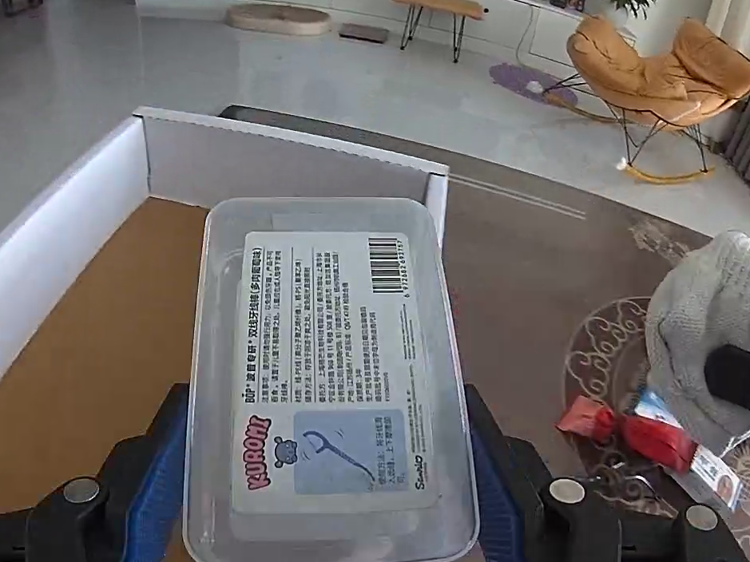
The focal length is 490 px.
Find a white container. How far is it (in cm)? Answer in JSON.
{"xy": [324, 339], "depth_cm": 9.6}
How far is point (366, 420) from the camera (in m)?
0.087
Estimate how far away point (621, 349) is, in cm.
38.2
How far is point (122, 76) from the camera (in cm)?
189.8
